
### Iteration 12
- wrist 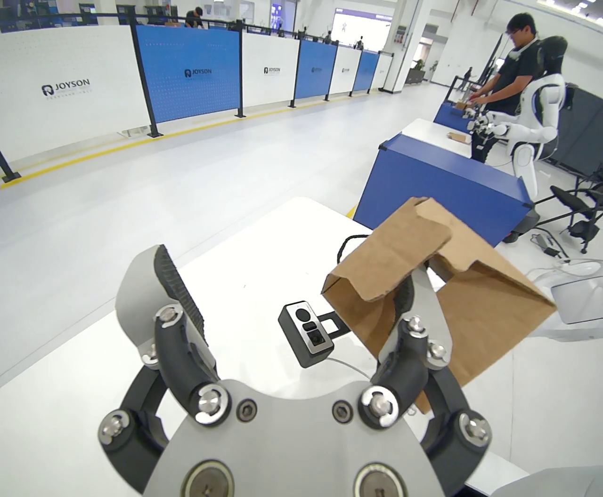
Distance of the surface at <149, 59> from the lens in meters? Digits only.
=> 2.16
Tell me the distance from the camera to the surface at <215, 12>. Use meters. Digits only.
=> 3.45
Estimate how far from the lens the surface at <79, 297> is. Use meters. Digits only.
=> 1.15

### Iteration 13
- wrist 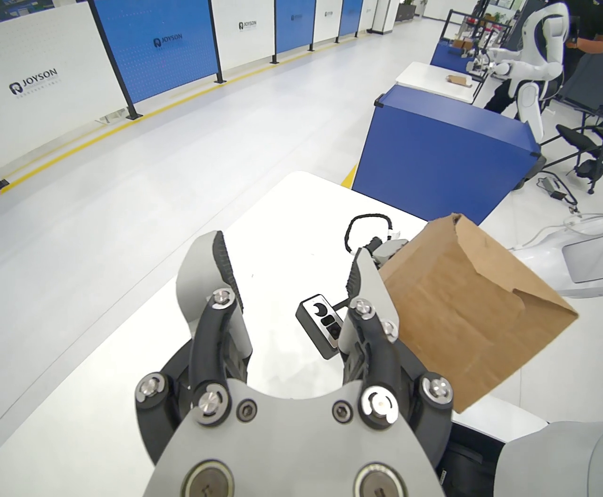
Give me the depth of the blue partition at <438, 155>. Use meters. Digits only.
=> 0.89
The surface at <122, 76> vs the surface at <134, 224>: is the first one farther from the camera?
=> Yes

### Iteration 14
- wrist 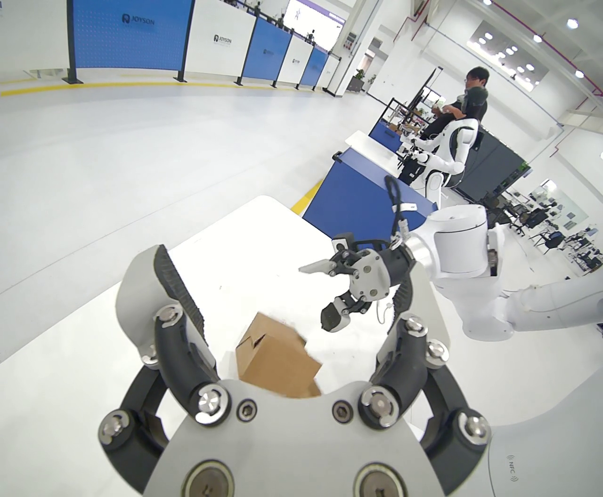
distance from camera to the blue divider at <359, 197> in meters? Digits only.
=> 1.14
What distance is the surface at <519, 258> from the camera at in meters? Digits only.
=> 4.48
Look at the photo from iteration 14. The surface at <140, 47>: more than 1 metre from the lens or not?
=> Yes
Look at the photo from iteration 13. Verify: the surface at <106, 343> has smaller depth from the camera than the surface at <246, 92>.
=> Yes

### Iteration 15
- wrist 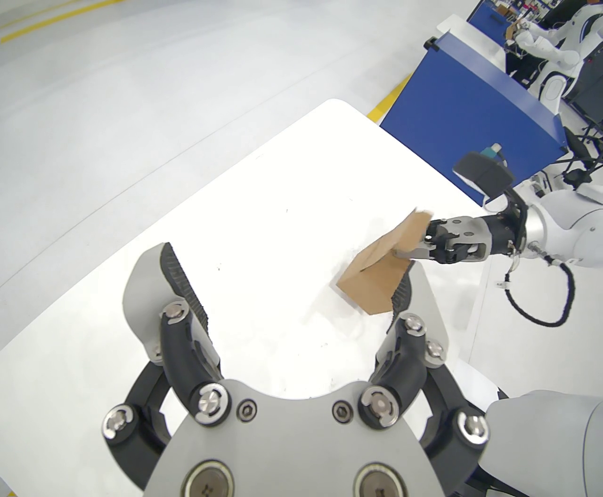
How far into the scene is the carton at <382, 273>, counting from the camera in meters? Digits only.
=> 0.34
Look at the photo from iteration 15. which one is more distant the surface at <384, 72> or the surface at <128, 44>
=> surface at <384, 72>
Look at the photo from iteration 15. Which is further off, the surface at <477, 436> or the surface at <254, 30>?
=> surface at <254, 30>

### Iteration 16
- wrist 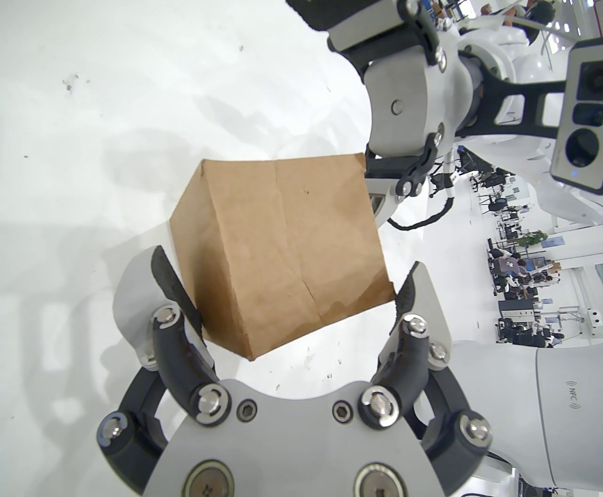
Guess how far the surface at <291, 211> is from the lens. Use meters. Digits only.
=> 0.10
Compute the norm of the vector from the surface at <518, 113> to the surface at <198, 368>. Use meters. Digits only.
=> 0.25
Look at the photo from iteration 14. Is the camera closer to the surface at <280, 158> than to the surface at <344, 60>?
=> Yes
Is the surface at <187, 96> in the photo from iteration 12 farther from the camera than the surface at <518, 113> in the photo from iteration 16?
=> Yes
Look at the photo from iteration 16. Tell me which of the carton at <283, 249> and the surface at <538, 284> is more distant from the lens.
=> surface at <538, 284>
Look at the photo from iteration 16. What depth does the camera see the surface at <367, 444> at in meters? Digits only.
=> 0.05
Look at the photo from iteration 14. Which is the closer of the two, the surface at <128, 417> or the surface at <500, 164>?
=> surface at <128, 417>
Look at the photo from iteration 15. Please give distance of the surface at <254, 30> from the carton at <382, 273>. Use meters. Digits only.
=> 2.67
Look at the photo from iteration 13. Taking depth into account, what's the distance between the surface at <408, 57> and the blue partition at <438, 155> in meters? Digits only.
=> 5.57
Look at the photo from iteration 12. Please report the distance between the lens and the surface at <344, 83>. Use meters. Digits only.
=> 5.23
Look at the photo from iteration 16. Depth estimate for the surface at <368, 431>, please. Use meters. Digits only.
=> 0.05
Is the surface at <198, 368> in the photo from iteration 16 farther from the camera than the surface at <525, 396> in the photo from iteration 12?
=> No
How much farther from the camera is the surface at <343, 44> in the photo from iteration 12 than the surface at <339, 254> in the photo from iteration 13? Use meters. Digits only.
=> 4.15
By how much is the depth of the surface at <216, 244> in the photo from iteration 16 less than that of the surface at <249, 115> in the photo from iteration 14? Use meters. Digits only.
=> 3.11
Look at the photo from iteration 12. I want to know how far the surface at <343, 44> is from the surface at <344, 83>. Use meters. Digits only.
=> 0.75
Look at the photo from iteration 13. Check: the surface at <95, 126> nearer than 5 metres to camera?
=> Yes
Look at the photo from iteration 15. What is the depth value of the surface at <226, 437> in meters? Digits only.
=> 0.05
